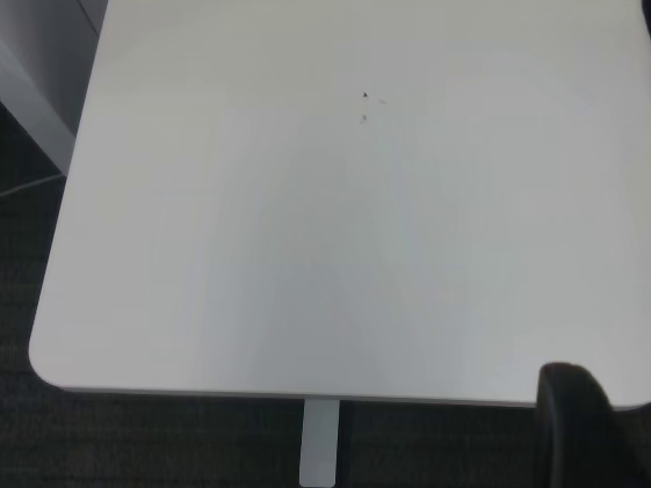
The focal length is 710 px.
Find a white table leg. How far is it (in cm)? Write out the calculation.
Position in the image: (318, 458)
Edges: (302, 443), (337, 444)
Size in pixels = sqrt((337 - 302)^2 + (444 - 443)^2) = 35 px
True size: about 6.3 cm
Distance from the camera = focal length * true size / size in pixels = 710 * 6.3 / 35 = 127.8 cm
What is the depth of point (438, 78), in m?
0.567
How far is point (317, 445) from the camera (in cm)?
128.8
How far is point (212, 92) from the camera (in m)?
0.566
